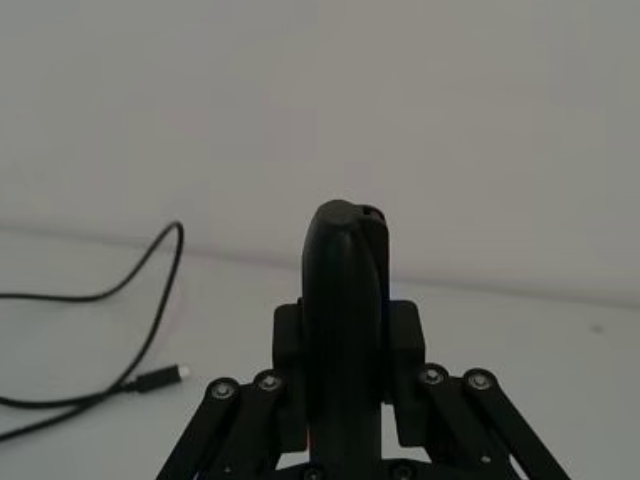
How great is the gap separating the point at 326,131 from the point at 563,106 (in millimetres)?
184

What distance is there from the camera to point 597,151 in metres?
0.500

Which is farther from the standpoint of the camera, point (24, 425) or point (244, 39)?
point (244, 39)

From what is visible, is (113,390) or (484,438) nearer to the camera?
(484,438)

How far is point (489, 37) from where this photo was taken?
18.55 inches

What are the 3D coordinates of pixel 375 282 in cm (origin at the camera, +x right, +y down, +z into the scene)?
(1.3, 1.0, 15.6)

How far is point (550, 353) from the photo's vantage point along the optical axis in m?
0.473

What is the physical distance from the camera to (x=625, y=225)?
52.5cm

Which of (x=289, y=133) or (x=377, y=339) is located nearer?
(x=377, y=339)

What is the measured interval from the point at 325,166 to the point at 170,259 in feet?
0.496

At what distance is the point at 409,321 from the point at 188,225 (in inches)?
18.39

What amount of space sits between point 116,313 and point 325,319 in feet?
1.246

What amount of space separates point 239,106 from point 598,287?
335 millimetres

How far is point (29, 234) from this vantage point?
588 millimetres

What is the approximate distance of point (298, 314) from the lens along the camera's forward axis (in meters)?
0.169

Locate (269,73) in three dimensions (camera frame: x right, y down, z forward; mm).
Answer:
(-40, -134, 521)

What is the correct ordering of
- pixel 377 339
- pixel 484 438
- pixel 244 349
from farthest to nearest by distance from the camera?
pixel 244 349
pixel 377 339
pixel 484 438

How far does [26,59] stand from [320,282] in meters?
0.507

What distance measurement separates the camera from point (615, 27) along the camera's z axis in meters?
0.451

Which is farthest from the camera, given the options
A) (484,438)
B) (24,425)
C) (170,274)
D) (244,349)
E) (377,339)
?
(170,274)

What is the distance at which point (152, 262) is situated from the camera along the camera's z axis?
552mm

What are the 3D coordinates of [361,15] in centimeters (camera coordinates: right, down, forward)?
(3.1, -16.7, 48.1)

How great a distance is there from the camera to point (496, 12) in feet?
1.512
